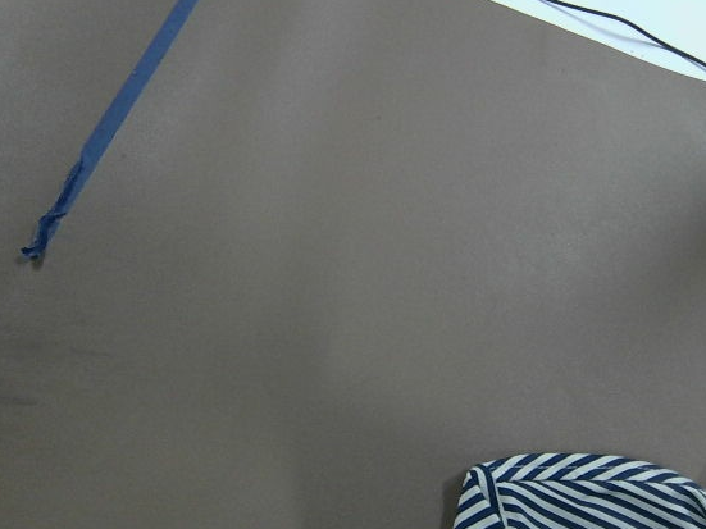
Guess how far the spot at pixel (400,80) is from the lens. (Unit: metres) Just the number.
0.336
What's the range from the camera to the spot at pixel (472,263)? (Unit: metres) Just the number.
0.296
From where the camera sits, does the spot at pixel (255,8) lie nearer than the spot at pixel (119,127)?
no
Compare the depth of the spot at pixel (58,329) and the spot at pixel (103,101). Which is farther?
spot at pixel (103,101)
In three-dimensional space, how far apart are the spot at pixel (58,329) and the spot at pixel (400,80)? (Unit: metres) Just the number.
0.216
How far away from the viewer does the spot at pixel (303,363) sit? (Unit: metres) Just the number.
0.261
The spot at pixel (119,127) and the spot at pixel (103,101): distance? (Unit: metres) Just the number.
0.017
